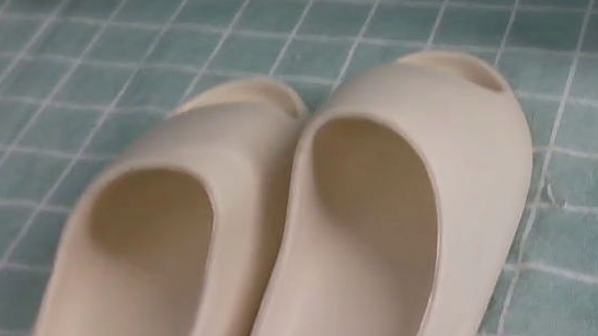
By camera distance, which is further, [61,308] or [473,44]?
[473,44]

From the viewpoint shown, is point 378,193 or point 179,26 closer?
point 378,193

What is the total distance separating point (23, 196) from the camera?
0.630 metres

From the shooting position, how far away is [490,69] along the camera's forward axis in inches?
22.12

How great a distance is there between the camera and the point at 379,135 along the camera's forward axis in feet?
1.548

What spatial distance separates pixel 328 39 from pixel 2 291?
248 millimetres

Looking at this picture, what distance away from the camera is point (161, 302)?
0.493 metres

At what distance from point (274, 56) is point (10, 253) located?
200 millimetres

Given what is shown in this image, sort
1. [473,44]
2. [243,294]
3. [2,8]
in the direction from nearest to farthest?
[243,294], [473,44], [2,8]

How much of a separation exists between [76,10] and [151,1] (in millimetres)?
58

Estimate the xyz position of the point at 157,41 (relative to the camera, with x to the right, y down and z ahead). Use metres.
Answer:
(-0.097, -0.089, 0.705)

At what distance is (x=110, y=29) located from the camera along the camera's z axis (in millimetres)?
728

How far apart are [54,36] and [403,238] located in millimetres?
366

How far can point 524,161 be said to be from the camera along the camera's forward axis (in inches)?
20.11

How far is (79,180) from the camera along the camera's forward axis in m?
0.626

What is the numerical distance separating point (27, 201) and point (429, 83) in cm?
26.4

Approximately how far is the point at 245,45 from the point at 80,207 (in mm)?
223

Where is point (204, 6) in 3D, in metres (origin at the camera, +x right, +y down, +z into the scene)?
(-0.067, -0.116, 0.718)

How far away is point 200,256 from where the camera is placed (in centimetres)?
49.2

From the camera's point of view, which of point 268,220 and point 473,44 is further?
point 473,44

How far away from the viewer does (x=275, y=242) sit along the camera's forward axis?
0.497m

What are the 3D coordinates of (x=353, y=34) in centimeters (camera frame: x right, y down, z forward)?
(3.5, -8.8, 65.2)

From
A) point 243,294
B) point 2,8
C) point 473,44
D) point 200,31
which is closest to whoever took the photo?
point 243,294
